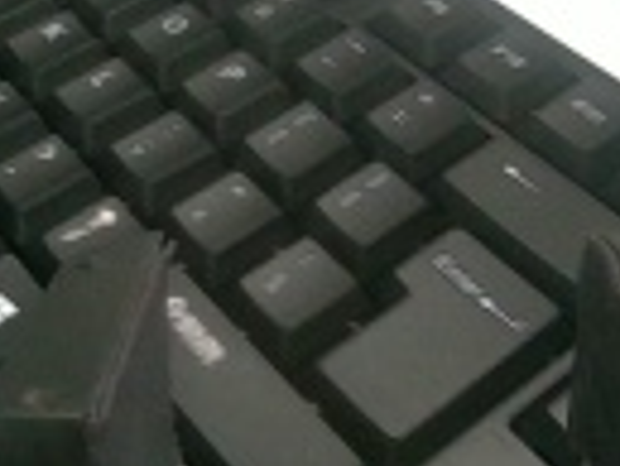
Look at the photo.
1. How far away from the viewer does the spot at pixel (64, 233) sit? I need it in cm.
Roughly 16.9 cm.
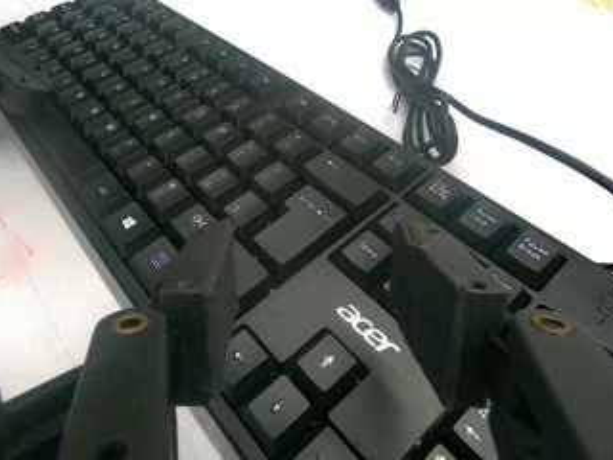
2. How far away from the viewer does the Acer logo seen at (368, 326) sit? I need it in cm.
Roughly 13.6 cm.
